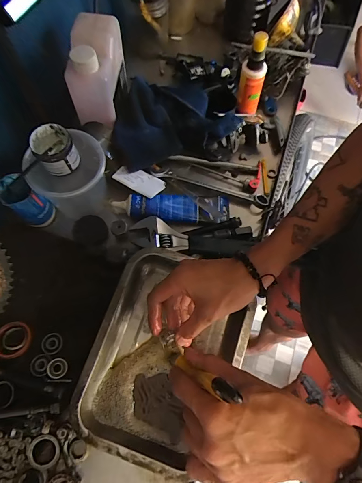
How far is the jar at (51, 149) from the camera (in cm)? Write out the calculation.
Edges: (41, 125), (66, 175)
True size ≈ 7.7 cm
Size in pixels = √((66 − 41)² + (175 − 125)²) = 56 px
Focal length ≈ 300 px
Distance = focal length × true size / size in pixels = 300 × 7.7 / 56 = 41.2 cm
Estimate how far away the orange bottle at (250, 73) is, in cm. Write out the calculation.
Edges: (263, 31), (242, 114)
True size ≈ 15.4 cm
Size in pixels = √((263 − 242)² + (114 − 31)²) = 86 px
Distance = focal length × true size / size in pixels = 300 × 15.4 / 86 = 53.7 cm
